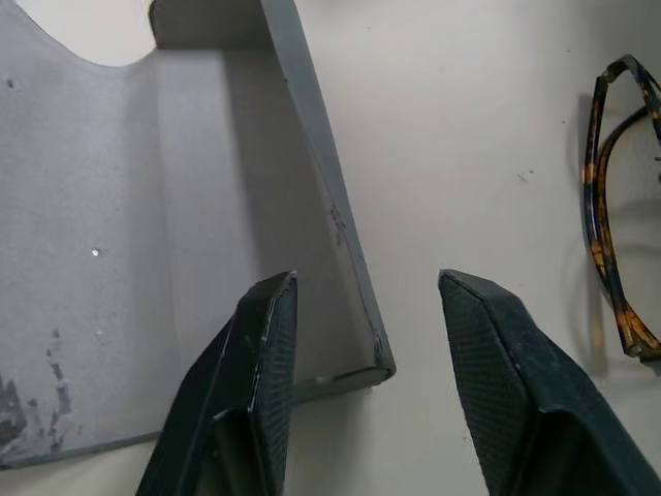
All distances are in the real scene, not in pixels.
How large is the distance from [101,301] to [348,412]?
0.266ft

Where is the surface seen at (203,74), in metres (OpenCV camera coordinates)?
(-0.053, -0.071, 0.167)

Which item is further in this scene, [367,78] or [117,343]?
[367,78]

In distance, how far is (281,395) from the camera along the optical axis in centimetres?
7.6

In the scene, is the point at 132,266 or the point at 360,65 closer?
the point at 132,266

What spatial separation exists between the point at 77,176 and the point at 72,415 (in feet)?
0.26

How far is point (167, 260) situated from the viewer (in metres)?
0.13

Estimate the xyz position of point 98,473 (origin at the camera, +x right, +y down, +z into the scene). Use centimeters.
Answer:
(-6.4, 6.2, 11.0)

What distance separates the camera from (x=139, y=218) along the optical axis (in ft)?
0.45

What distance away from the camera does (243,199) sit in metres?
0.14

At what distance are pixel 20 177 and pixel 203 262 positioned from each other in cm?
6.7

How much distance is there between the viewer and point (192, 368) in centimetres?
6.9

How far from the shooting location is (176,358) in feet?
0.39

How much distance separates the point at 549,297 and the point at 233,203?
0.11 meters

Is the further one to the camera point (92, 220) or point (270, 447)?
point (92, 220)

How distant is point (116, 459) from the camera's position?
0.11 meters

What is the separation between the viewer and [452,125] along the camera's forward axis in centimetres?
16.7

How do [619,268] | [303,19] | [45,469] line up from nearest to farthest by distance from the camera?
1. [45,469]
2. [619,268]
3. [303,19]

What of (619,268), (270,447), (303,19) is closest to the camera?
(270,447)

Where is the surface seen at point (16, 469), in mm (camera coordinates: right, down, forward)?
(-85, 59, 108)

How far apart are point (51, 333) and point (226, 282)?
0.05m

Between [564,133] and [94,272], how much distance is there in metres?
0.18

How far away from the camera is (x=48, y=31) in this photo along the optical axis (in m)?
0.18
